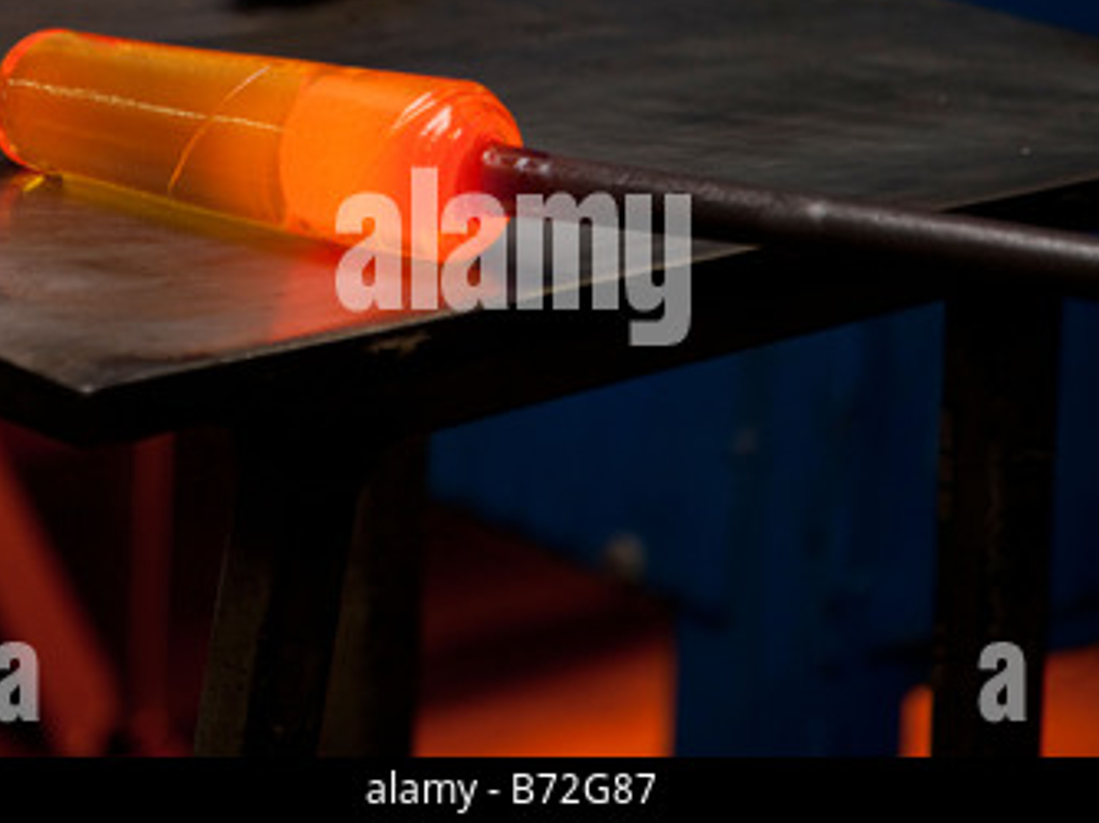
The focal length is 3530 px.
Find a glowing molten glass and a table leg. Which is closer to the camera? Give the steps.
Glowing molten glass: at (241, 130), depth ≈ 122.2 cm
Table leg: at (995, 521), depth ≈ 148.6 cm
Depths: 122.2 < 148.6
Answer: glowing molten glass
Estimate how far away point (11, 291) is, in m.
1.16
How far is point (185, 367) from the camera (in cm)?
109.6
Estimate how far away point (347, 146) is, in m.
1.19
